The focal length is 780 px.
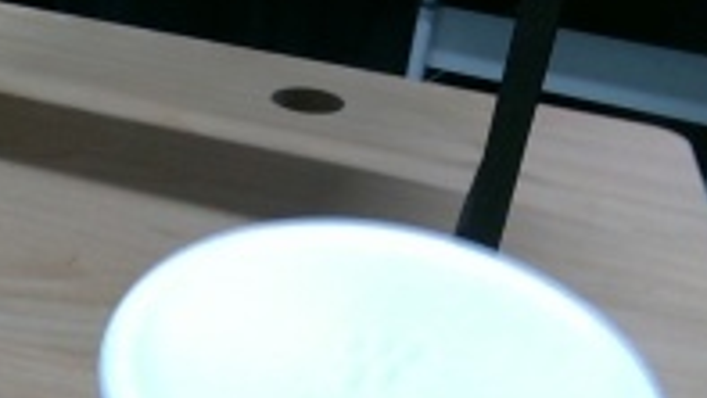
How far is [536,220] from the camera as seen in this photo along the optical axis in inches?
17.30

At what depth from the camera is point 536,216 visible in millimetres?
445

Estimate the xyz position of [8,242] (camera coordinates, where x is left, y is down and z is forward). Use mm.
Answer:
(161, 20, 352)

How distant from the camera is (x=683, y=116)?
1661 mm

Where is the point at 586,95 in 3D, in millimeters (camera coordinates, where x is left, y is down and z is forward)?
(-471, -206, 1671)

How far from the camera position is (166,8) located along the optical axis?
6.637 feet

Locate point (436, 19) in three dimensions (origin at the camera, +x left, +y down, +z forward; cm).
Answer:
(-17.8, -39.2, 180.9)

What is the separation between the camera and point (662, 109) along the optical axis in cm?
165.9

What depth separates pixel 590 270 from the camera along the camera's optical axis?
400 millimetres

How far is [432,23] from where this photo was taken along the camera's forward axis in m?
1.811

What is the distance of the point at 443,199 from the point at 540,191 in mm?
59

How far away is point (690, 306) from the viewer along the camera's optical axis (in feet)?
1.239

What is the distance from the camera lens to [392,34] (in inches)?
76.87
